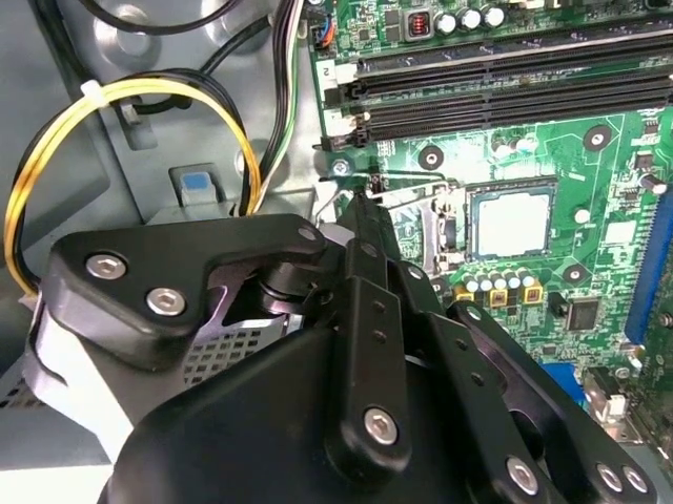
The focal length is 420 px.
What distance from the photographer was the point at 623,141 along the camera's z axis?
0.189m

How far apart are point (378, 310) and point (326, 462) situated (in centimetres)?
3.8

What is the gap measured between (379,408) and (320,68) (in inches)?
6.04

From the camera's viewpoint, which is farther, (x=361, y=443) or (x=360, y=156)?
(x=360, y=156)

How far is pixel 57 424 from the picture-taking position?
104 mm

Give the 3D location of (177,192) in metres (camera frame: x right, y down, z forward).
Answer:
(-0.085, -0.030, 0.224)

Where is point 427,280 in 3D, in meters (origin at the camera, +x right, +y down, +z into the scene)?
(0.028, 0.010, 0.127)

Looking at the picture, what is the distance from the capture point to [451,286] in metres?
0.232

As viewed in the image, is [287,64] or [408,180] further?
[408,180]

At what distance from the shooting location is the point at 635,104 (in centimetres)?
17.6

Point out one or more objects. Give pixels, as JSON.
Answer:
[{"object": "thin wire lever", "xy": [405, 188]}]

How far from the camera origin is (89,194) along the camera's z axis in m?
0.194

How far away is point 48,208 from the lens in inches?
6.53

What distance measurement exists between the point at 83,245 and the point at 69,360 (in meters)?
0.020

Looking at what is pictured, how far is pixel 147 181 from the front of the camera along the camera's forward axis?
221 mm

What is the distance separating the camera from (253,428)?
6.0cm

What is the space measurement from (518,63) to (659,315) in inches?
5.92

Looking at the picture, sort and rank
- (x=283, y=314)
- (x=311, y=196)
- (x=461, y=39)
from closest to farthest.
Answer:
1. (x=283, y=314)
2. (x=461, y=39)
3. (x=311, y=196)
